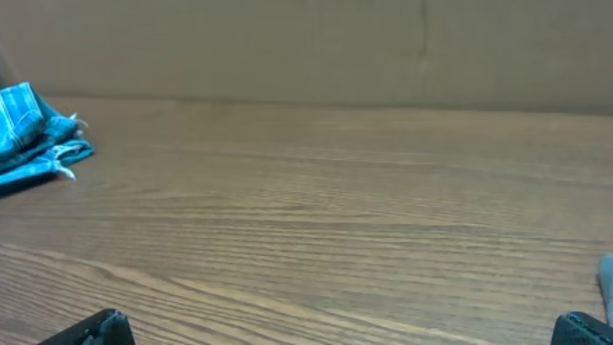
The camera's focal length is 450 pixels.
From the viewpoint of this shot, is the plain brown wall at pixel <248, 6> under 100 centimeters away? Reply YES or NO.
YES

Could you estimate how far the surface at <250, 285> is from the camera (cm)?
approx. 36.8 centimeters

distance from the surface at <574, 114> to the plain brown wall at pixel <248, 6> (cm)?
approx. 45.6 centimeters

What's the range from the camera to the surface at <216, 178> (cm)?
approx. 53.2 centimeters

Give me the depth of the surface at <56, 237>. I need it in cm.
approx. 47.2 centimeters

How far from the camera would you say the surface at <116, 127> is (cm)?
approx. 72.0 centimeters

